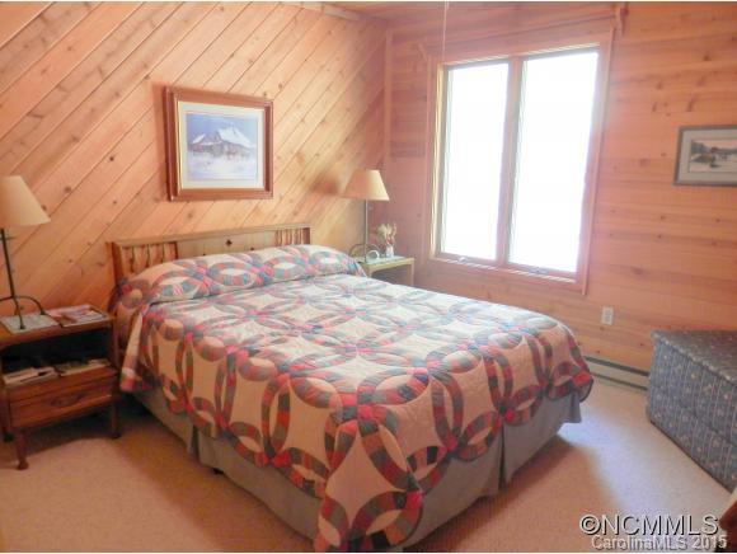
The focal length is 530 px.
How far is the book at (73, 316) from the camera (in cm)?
268.0
